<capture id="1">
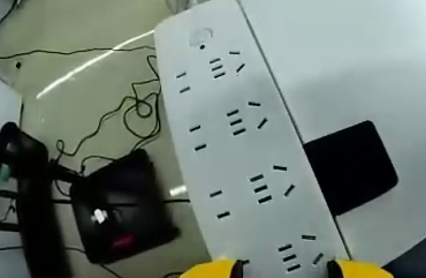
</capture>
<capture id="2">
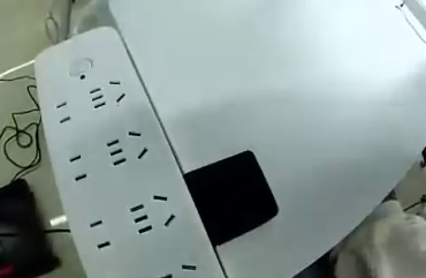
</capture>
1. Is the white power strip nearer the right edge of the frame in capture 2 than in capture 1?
no
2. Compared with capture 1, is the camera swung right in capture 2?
yes
